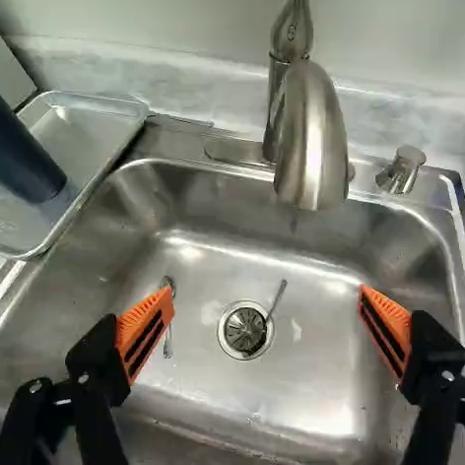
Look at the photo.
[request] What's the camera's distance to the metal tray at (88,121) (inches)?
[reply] around 17.6 inches
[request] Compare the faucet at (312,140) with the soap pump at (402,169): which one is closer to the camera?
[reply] the faucet
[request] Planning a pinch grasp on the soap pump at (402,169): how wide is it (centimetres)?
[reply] around 4.4 centimetres
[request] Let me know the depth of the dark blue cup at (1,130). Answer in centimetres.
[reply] around 26.7 centimetres
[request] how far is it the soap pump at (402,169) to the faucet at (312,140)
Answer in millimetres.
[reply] around 271 millimetres
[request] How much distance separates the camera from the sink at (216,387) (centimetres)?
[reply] around 42.7 centimetres
